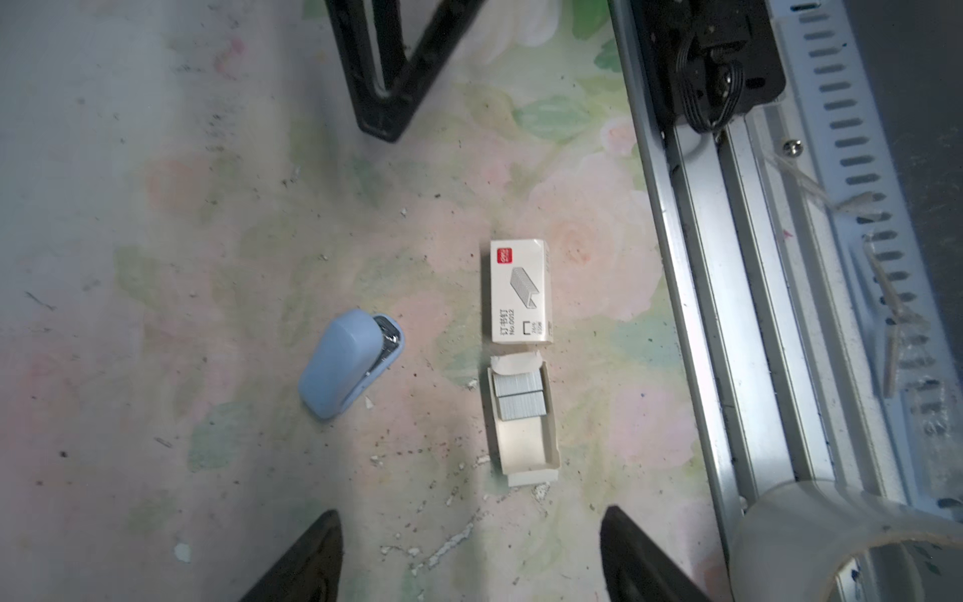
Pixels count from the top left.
Would the close pale-blue plastic stapler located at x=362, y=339 remain out ahead of the end effector after it moves 12 centimeters forward? Format: JSON
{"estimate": false}
Is the fingertip distance to the box located at x=519, y=283 shorter than 7 centimeters? Format: JSON
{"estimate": false}
The close pale-blue plastic stapler left of the gripper? Format: JSON
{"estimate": true}
Up or down, going by the wrist camera, to point the end effector at the close pale-blue plastic stapler? Format: JSON
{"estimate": "up"}
